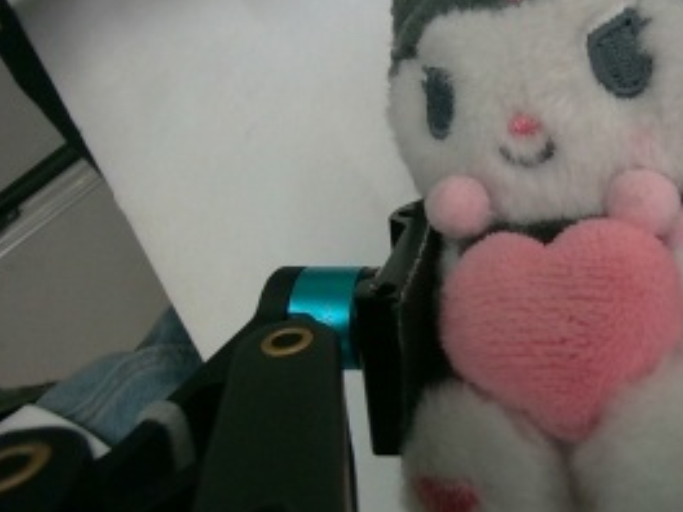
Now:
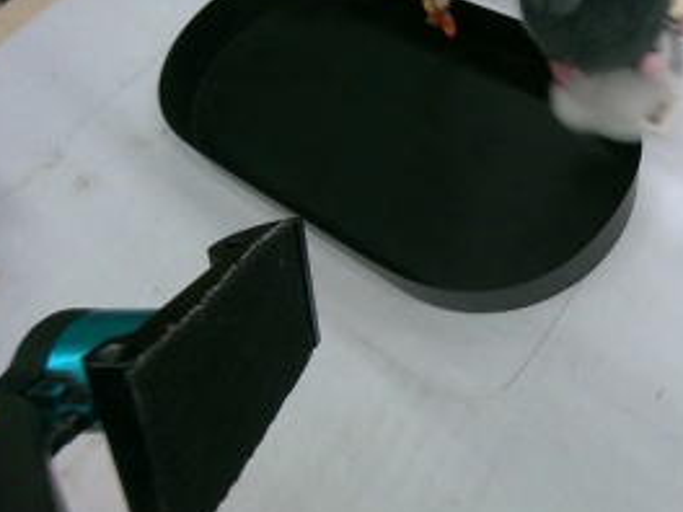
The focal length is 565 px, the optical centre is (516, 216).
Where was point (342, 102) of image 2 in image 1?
out of view
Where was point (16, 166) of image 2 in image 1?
out of view
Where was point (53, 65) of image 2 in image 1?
out of view
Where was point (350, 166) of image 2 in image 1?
out of view
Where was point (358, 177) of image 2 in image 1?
out of view
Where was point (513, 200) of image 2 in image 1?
out of view
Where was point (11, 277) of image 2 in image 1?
out of view
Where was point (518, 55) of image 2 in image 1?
out of view
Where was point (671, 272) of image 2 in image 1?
out of view
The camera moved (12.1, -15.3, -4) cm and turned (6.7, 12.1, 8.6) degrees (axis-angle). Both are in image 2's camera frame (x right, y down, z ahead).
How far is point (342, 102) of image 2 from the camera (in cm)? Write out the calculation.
Same point in image 1: out of view, so can't triangulate
Depth ≈ 33.7 cm
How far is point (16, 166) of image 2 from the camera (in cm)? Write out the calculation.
Same point in image 1: out of view, so can't triangulate
Depth ≈ 35.5 cm
